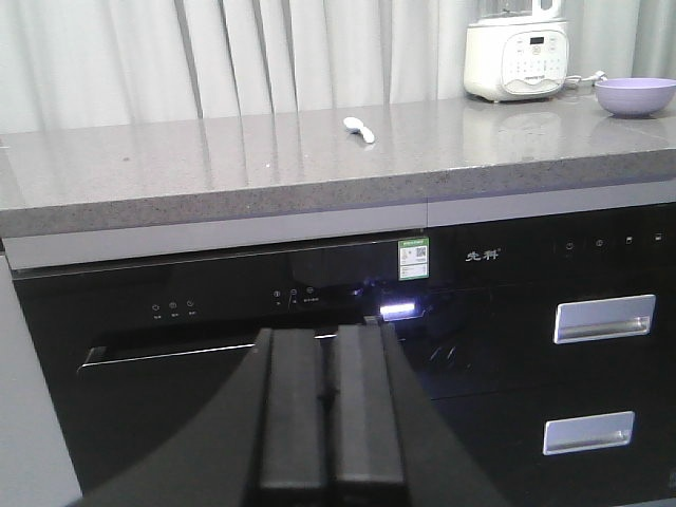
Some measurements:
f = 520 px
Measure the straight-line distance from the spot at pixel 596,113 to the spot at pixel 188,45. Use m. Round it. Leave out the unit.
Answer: 0.91
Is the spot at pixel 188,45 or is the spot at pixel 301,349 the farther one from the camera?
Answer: spot at pixel 188,45
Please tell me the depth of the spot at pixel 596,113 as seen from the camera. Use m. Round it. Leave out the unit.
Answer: 0.99
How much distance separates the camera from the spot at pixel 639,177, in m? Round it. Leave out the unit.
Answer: 0.76
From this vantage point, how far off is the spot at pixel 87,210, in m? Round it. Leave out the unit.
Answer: 0.70
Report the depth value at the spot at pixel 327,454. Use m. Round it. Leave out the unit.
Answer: 0.08
